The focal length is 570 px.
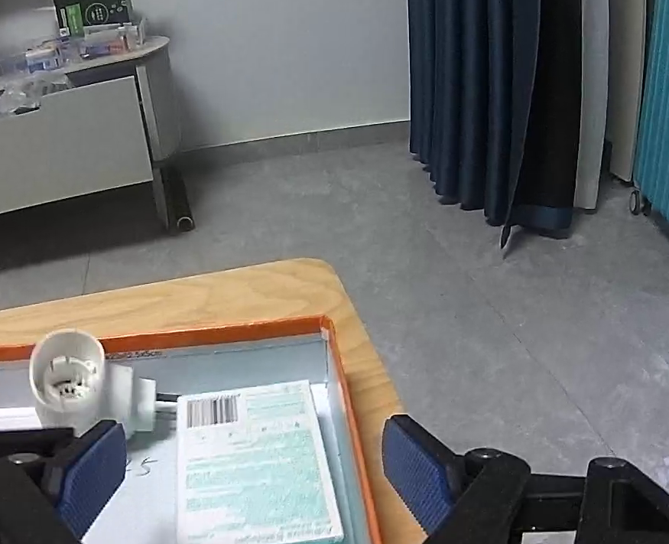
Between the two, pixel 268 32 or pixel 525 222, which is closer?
pixel 525 222

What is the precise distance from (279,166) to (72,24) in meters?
0.720

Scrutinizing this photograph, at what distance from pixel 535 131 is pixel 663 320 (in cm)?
45.5

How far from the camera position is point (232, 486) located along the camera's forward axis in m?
0.233

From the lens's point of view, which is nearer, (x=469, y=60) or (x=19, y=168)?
(x=19, y=168)

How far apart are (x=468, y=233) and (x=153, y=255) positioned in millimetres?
723

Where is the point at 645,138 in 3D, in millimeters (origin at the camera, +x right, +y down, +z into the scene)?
(793, -334, 1259)

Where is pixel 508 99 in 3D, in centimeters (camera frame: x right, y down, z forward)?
(37.5, -36.2, 113.8)

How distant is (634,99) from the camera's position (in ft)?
4.424

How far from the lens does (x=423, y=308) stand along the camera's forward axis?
105.4 cm

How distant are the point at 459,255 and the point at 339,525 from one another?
1.041 meters

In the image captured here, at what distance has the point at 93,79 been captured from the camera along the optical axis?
109.8 cm

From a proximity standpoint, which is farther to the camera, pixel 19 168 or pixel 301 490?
pixel 19 168

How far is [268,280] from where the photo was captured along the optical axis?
0.438 meters

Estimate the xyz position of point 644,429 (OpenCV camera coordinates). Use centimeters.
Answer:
(48.5, 23.1, 76.1)

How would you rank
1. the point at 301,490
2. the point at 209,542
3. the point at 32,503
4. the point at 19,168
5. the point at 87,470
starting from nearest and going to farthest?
the point at 32,503
the point at 87,470
the point at 209,542
the point at 301,490
the point at 19,168

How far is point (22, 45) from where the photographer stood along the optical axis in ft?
4.318

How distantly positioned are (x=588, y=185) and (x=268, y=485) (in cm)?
126.3

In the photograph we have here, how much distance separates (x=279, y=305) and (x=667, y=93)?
117.6 centimetres

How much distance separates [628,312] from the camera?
1.009m

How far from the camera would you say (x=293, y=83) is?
161.2 centimetres

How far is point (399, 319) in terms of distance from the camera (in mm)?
1032

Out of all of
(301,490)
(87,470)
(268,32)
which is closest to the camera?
(87,470)
